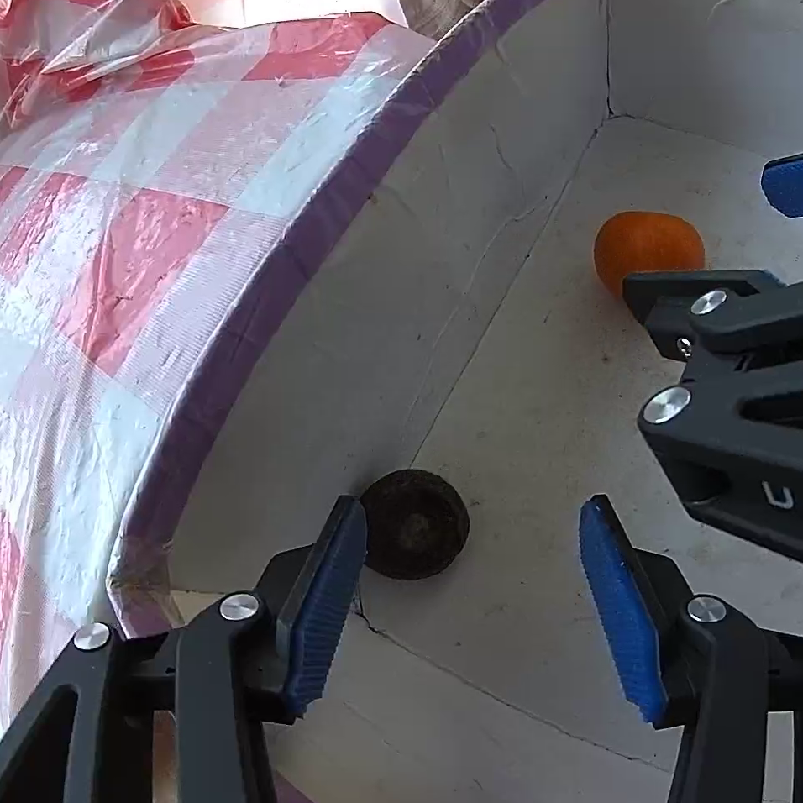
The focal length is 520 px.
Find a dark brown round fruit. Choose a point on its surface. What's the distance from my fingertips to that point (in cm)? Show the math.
Where the fingertips would meet: pixel (469, 518), depth ≈ 13.1 cm
Dark brown round fruit: pixel (417, 523), depth ≈ 17.2 cm
Forward = object depth - fingertip depth = 17.2 - 13.1 = 4.1 cm
Right of the fingertips ≈ -1.8 cm
Down from the fingertips ≈ 1.3 cm
Total distance = sqrt(forward^2 + right^2 + down^2) = sqrt(4.1^2 + (-1.8)^2 + 1.3^2) = 4.7 cm
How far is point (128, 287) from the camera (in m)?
0.124
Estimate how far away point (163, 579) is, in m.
0.091
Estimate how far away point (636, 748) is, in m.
0.142
